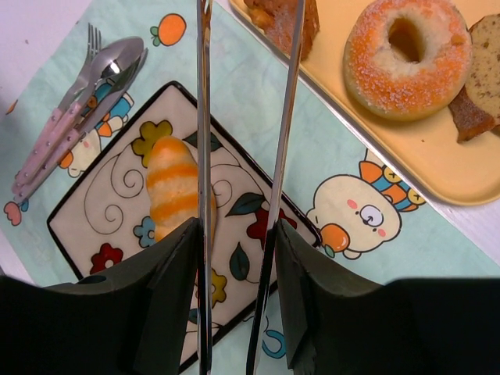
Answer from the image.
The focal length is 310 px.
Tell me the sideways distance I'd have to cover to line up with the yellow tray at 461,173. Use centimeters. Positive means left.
-16.9
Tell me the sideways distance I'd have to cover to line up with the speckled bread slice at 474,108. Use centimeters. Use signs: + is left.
-16.4
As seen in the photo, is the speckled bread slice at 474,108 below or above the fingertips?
above
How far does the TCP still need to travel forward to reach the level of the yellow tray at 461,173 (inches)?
3.1
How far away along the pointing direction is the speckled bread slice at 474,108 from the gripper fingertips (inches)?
3.9
